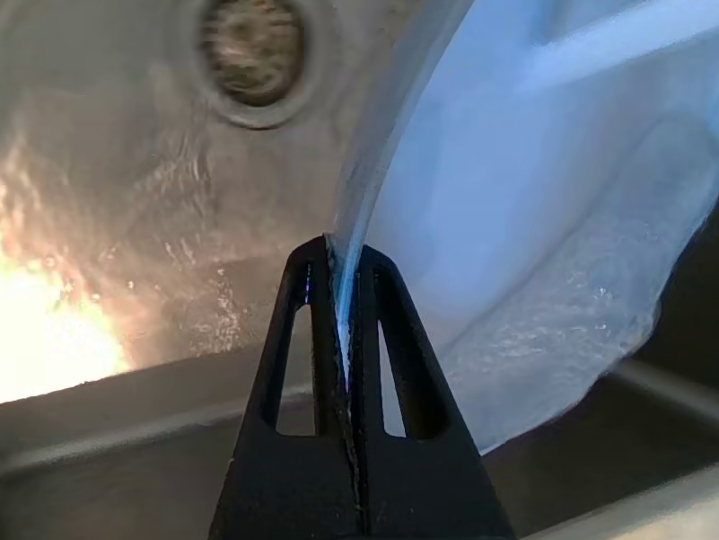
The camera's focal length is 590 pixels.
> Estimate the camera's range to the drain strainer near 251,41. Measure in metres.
0.418 metres or so.
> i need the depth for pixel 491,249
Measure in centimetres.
Around 18.2 centimetres.
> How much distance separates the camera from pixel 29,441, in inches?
Roughly 14.8 inches.
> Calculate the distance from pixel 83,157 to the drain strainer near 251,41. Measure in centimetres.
My estimate is 14.6 centimetres.
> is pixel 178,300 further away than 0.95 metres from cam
No
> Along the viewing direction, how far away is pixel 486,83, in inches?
Pixel 486,83 sits about 6.3 inches away.
